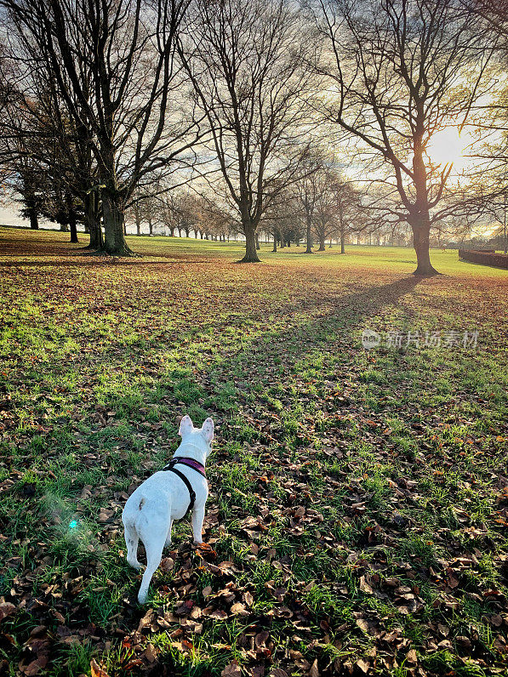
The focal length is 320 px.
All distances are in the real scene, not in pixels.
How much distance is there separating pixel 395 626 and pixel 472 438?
345cm

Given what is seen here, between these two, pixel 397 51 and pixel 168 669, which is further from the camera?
pixel 397 51

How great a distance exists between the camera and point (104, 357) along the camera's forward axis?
6770mm

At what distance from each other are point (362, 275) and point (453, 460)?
23.1 meters

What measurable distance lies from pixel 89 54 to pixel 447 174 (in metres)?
21.7

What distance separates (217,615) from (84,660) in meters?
0.88

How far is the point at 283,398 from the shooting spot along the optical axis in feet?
19.3

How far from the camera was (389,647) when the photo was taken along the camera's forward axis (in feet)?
7.52

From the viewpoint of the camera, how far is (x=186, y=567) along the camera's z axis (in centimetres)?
279

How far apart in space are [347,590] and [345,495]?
1.14 m

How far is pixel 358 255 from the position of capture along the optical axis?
58.6 meters

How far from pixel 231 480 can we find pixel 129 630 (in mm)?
1671

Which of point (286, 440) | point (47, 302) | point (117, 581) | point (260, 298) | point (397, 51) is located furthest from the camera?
point (397, 51)

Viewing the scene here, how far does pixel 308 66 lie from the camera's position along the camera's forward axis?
21453 mm

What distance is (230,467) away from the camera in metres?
3.99

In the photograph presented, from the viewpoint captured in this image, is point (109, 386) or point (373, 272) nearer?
point (109, 386)

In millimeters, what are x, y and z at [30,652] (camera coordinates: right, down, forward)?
(-1446, 2032, 2074)

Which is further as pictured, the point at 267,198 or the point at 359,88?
the point at 267,198

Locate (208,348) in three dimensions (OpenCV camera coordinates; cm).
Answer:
(-111, 24, 790)

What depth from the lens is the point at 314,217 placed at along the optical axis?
60677mm

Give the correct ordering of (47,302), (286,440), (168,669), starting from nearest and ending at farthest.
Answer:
(168,669)
(286,440)
(47,302)

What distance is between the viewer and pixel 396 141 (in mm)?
22489

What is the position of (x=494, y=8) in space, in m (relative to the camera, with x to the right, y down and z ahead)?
(6.47, -8.86, 8.61)
